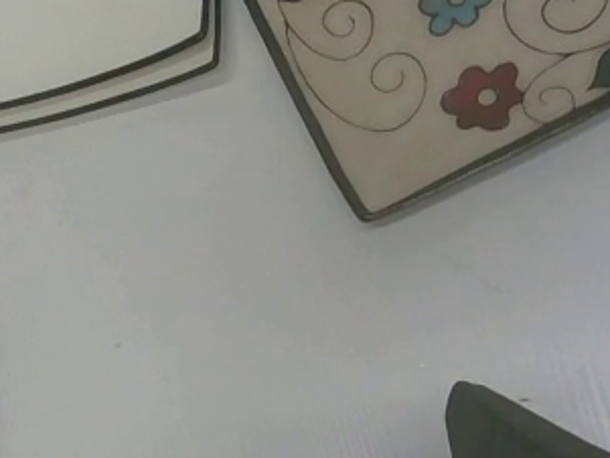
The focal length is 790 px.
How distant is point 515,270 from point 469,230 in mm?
30

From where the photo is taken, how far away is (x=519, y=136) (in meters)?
0.388

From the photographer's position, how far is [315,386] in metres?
0.395

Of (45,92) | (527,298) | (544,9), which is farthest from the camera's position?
(45,92)

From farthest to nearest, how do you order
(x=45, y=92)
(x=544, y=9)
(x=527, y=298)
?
(x=45, y=92)
(x=544, y=9)
(x=527, y=298)

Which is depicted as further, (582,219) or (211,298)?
(211,298)

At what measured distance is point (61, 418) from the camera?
1.402ft

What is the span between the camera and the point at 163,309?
0.428 meters

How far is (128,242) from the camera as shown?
17.51 inches

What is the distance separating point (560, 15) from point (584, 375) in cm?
17.2

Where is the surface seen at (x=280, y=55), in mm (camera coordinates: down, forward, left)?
(-91, 433, 14)

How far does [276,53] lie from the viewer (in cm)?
43.4

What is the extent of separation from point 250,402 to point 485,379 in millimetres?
117

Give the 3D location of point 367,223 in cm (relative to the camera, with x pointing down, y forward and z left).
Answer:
(-0.2, 41.1, -3.1)

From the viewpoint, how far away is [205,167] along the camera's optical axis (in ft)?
1.457

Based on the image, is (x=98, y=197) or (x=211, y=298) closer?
(x=211, y=298)

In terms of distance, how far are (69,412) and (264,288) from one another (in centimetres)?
13.2

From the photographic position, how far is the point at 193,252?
432mm

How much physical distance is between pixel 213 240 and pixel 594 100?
7.79 inches

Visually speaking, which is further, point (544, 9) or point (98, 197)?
point (98, 197)

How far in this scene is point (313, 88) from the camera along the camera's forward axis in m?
0.426

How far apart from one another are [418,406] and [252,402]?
8.4cm

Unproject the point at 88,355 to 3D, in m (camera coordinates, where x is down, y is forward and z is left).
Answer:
(0.071, 0.433, 0.123)
